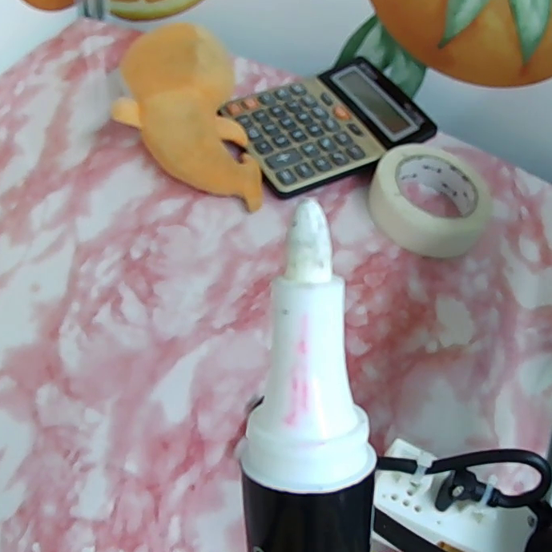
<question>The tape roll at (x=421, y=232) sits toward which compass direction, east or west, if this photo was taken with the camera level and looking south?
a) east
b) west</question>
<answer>b)</answer>
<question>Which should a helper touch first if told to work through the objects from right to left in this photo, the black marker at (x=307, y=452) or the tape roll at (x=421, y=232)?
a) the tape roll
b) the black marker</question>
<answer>a)</answer>
